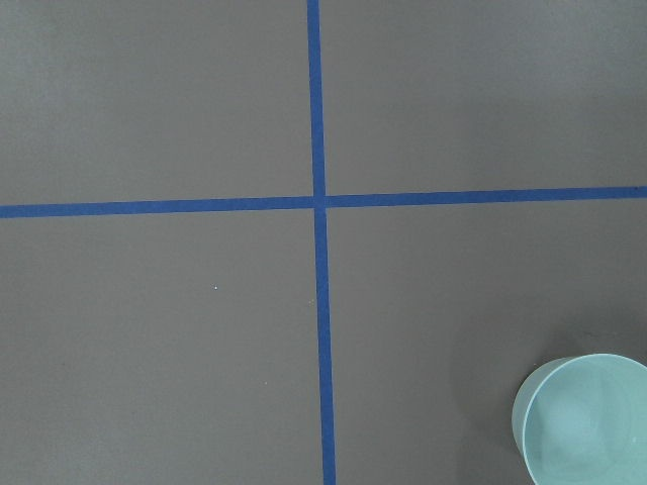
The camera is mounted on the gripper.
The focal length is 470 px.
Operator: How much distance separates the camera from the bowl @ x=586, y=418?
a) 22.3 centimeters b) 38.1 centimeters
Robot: b)
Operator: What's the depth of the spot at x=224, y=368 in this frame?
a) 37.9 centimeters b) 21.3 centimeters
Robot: a)
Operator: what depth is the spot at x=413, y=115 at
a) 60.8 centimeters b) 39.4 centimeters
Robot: b)
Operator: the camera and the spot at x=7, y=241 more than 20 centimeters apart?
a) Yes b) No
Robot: a)
